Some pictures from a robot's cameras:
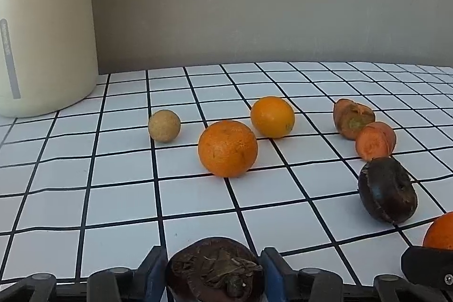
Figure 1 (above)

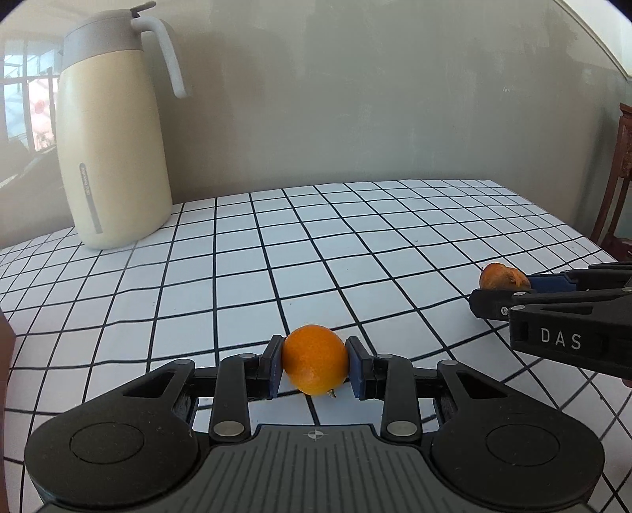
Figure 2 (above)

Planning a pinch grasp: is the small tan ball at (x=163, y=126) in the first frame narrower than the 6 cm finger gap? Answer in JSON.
{"answer": true}

